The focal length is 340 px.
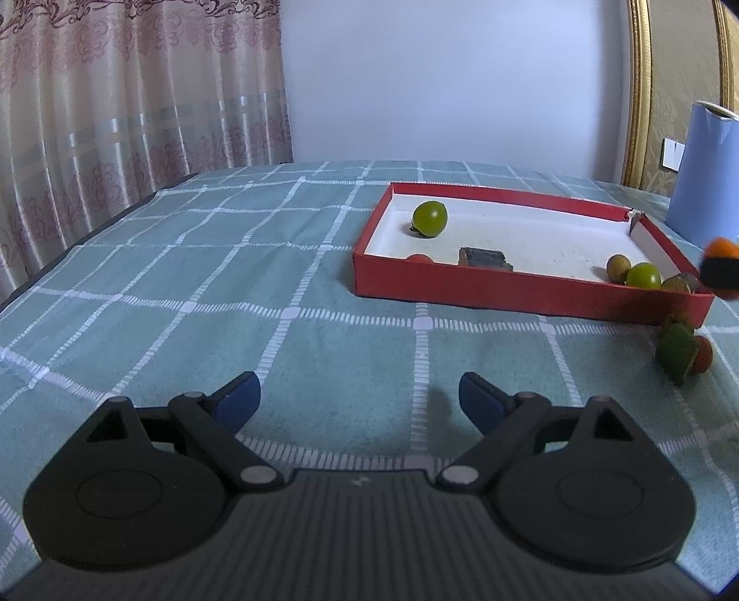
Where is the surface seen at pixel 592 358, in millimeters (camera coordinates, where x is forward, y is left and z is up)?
(180, -147, -42)

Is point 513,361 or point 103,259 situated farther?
point 103,259

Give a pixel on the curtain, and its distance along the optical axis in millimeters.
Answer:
(116, 116), 630 millimeters

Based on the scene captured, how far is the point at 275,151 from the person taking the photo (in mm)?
1258

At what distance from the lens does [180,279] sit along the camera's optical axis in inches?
10.87

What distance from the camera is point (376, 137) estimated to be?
1.111 meters

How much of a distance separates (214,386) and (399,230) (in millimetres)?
230

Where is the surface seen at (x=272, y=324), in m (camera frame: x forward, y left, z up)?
(0.222, 0.058, -0.021)

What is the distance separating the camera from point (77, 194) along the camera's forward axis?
636 millimetres

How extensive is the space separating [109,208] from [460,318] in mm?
908

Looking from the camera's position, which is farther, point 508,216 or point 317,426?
point 508,216

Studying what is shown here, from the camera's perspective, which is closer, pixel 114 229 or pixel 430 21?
pixel 114 229

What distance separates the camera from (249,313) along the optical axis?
9.16 inches

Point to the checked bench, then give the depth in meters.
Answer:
(231, 287), 0.261 meters

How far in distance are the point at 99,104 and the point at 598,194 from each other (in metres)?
1.111

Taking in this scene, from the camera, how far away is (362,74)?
3.293 feet

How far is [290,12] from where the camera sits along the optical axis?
3.101 ft

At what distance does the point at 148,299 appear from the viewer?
252mm

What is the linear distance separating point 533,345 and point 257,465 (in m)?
0.185
